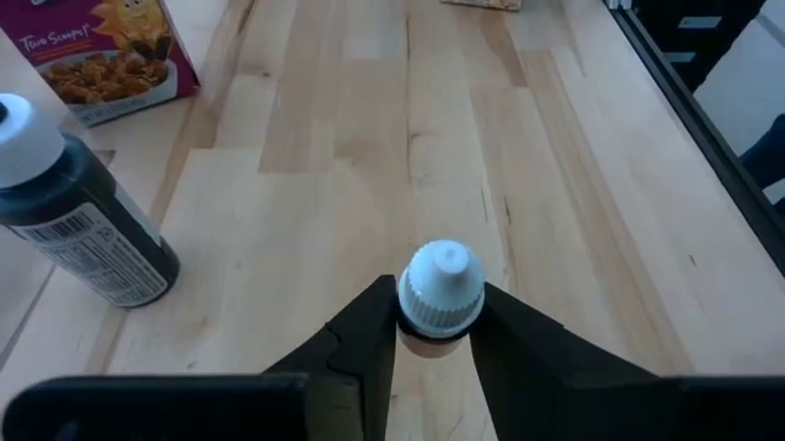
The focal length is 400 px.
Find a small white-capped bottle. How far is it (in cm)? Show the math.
Pixel: (440, 290)
Edge pixels: (399, 298), (483, 298)
Apparent size = 483 - 399 = 84 px
True size ~ 1.8 cm
Depth = focal length * true size / apparent size = 400 * 1.8 / 84 = 8.6 cm
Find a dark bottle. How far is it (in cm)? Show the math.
Pixel: (80, 210)
Edge pixels: (38, 250), (104, 167)
Apparent size = sqrt((104 - 38)**2 + (250 - 167)**2) = 106 px
True size ~ 3.6 cm
Depth = focal length * true size / apparent size = 400 * 3.6 / 106 = 13.6 cm
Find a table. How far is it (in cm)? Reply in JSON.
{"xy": [552, 184], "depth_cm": 22.9}
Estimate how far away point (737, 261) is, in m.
0.202
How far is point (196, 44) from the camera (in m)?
0.300
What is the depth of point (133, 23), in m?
0.218
